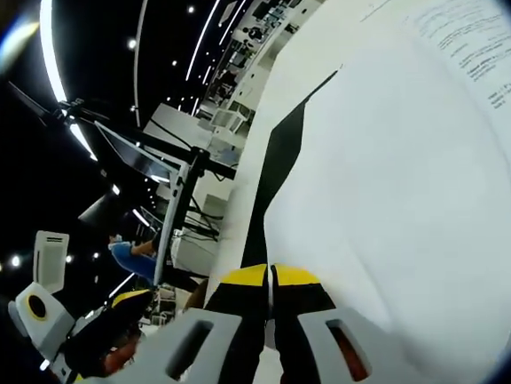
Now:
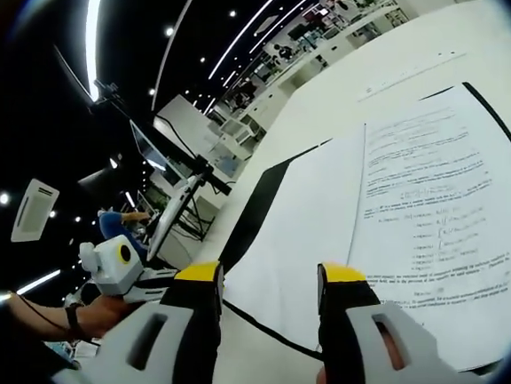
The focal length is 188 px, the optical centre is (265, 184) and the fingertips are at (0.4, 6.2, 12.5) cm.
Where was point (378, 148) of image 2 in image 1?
[437, 30]
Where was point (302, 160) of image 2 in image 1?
[321, 93]
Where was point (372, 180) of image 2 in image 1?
[461, 59]
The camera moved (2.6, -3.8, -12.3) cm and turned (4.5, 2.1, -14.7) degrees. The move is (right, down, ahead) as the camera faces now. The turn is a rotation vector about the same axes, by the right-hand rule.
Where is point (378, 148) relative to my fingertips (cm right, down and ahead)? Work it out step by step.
Same point in image 1: (437, 30)
Lens distortion: too large to triangulate
Depth by eye ≈ 20.4 cm
Right of the camera ≈ 14.2 cm
Down from the camera ≈ -4.5 cm
From the fingertips = (right, down, depth) − fingertips = (14.2, -4.5, 20.4) − (0.4, 6.2, 12.5) = (13.8, -10.7, 7.9) cm
Between the fingers? no
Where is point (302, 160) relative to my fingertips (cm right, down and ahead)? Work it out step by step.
Same point in image 1: (321, 93)
Lens distortion: too large to triangulate
Depth by eye ≈ 36.1 cm
Right of the camera = (x − centre x) × depth / focal length = (302 − 265) × 36.1 / 188 = 7.1 cm
Down from the camera = (y − centre y) × depth / focal length = (160 − 184) × 36.1 / 188 = -4.6 cm
From the fingertips = (right, down, depth) − fingertips = (7.1, -4.6, 36.1) − (0.4, 6.2, 12.5) = (6.7, -10.8, 23.6) cm
Between the fingers? no
